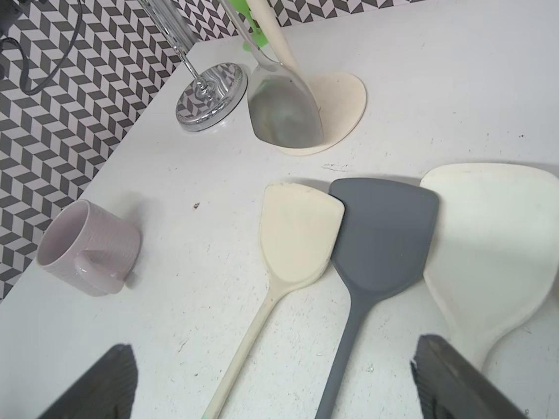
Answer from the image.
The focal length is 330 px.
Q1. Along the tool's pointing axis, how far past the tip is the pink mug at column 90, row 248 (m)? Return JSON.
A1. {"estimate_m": 0.253}

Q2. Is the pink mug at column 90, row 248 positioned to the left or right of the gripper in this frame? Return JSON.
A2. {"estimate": "left"}

